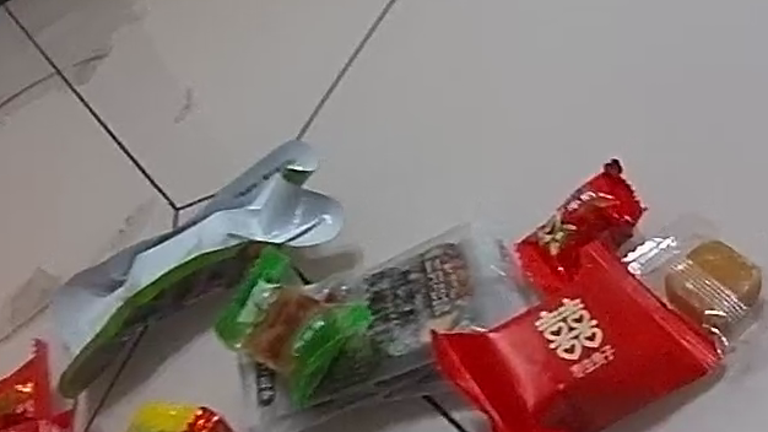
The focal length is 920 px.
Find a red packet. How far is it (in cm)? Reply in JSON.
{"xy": [577, 363], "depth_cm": 21.7}
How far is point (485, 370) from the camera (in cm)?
22.0
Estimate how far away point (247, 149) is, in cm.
36.1
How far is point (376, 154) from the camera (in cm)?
33.3
